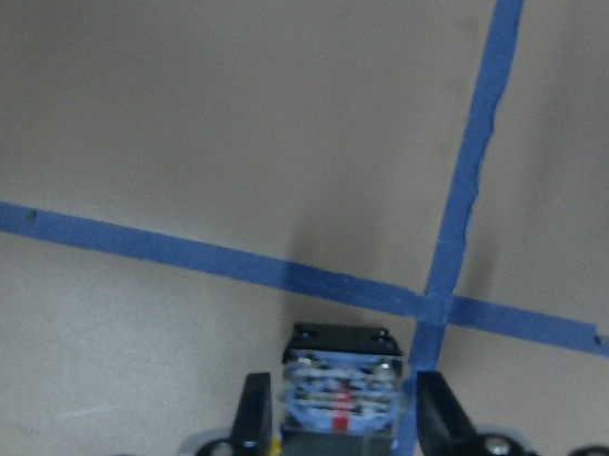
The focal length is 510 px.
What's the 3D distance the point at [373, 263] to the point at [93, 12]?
12.3 centimetres
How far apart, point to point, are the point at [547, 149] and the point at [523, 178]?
1.2 centimetres
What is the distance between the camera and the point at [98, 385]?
17.6 centimetres
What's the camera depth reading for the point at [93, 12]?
16.4 centimetres
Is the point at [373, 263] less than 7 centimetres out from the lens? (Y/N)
N
